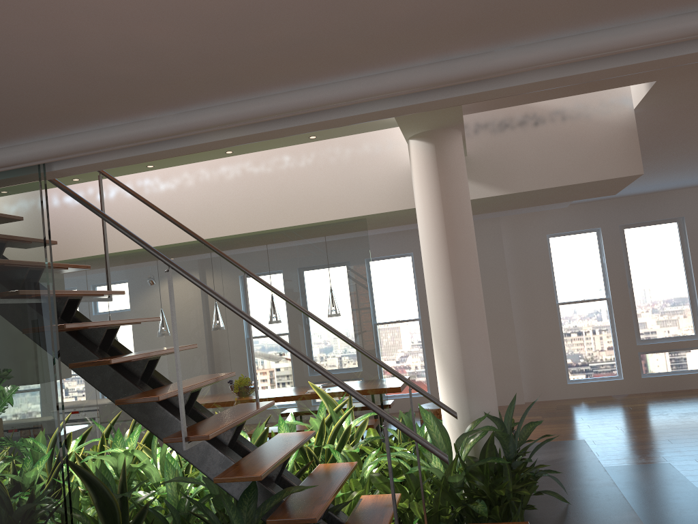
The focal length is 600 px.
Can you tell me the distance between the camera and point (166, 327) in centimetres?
484

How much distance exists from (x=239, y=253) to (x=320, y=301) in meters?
0.76

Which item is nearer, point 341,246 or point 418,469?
point 418,469

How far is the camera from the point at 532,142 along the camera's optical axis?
13.7 feet

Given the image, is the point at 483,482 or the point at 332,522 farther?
the point at 483,482

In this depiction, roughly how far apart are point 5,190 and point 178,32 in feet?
4.04

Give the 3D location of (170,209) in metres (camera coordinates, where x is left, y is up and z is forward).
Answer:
(1.40, 0.41, 4.73)

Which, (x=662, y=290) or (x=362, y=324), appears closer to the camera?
(x=362, y=324)

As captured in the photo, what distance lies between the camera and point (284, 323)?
4634mm

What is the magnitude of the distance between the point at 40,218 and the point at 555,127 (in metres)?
3.26

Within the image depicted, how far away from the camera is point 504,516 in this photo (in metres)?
3.02

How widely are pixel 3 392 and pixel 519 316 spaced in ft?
24.4

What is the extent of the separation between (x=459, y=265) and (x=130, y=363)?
5.94ft

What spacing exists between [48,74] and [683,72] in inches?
128

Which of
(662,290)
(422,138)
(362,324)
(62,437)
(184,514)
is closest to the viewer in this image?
(62,437)

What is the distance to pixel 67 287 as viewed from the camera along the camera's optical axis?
506cm

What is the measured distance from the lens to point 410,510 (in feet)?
10.3

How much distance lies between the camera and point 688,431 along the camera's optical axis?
6.06 metres

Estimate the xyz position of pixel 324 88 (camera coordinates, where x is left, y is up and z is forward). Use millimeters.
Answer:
(81, 561, 1956)

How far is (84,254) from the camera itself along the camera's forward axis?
192 inches

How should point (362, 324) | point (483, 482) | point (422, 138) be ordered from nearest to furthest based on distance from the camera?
point (483, 482) < point (422, 138) < point (362, 324)

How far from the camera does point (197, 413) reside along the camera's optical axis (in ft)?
9.31

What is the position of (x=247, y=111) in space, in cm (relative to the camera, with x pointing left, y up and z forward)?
(34, 50, 201)
